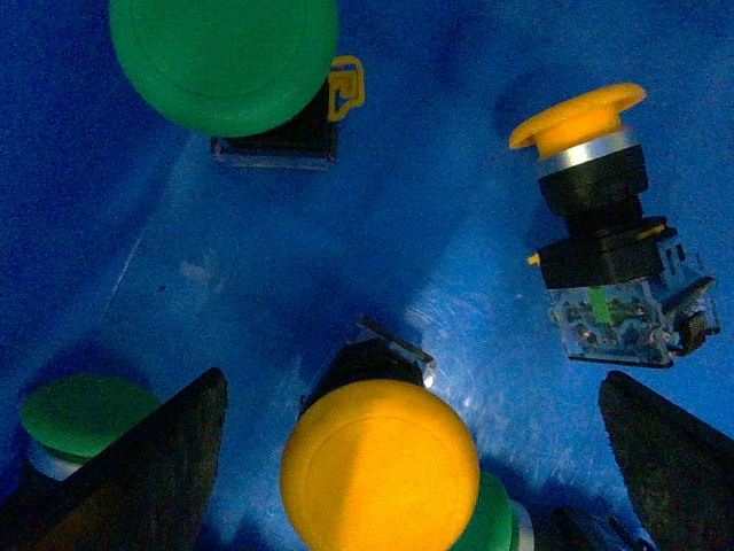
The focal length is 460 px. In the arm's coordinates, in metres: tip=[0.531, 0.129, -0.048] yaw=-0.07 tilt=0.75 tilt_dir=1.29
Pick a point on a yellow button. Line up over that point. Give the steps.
Yellow button: at (380, 465)
Spot straight below the gripper: (406, 378)
Error right in the picture ≈ -0.009 m
Error up in the picture ≈ -0.016 m
Picture right, in the arm's axes = (cos(yaw), sin(yaw)) = (cos(-0.07), sin(-0.07)) = (0.998, -0.070)
Picture up, in the arm's axes = (-sin(yaw), cos(yaw)) = (0.070, 0.998)
Move = error right × picture right + error up × picture up = -0.009 × (0.998, -0.070) + (-0.016) × (0.070, 0.998) = (-0.010, -0.015) m
Target = tip + move = (0.531, 0.129) + (-0.010, -0.015) = (0.521, 0.114) m
Length of the move = √((-0.010)² + (-0.015)²) = 0.018 m
Lined up already (within 0.02 m)? 0.018 < 0.02, so yes
